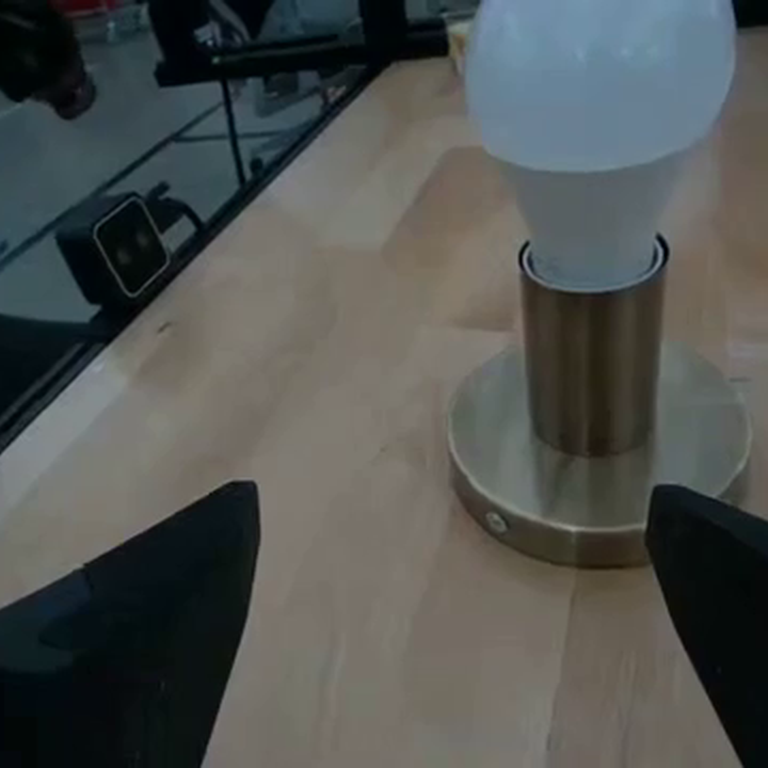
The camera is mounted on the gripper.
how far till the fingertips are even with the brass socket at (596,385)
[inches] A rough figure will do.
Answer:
4 in
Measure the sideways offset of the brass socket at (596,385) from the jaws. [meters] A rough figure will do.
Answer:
right 0.05 m
